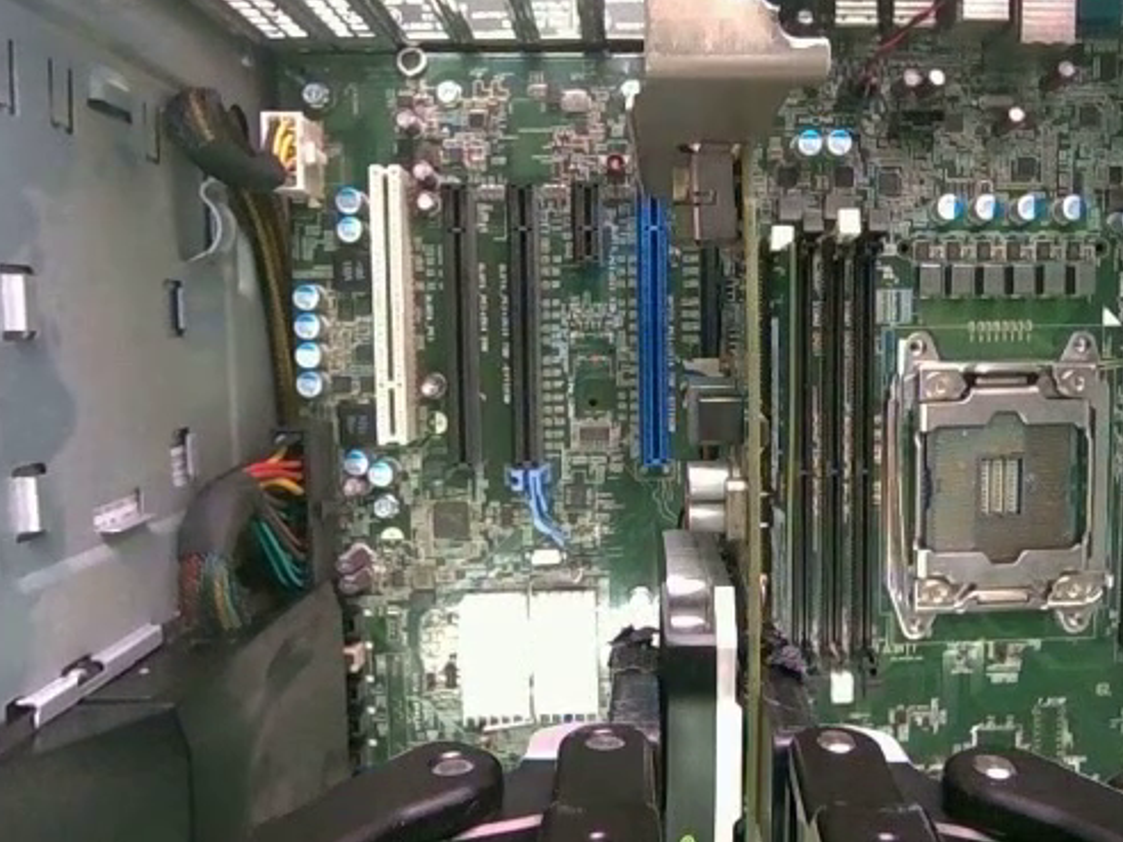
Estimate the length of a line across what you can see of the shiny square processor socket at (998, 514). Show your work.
Physical size ≈ 8.3 cm
Edge pixels: (998, 363), (998, 610)
Size in the image = 610 − 363 = 247 px
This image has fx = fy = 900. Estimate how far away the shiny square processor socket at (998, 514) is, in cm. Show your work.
Depth = focal length × physical size / size in the image = 900 × 8.3 / 247 = 30.2 cm
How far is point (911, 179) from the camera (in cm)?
29.3
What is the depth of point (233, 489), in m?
0.235
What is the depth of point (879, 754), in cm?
10.5
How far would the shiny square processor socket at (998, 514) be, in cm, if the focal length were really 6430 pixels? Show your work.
Depth = focal length × physical size / size in the image = 6430 × 8.3 / 247 = 216.1 cm
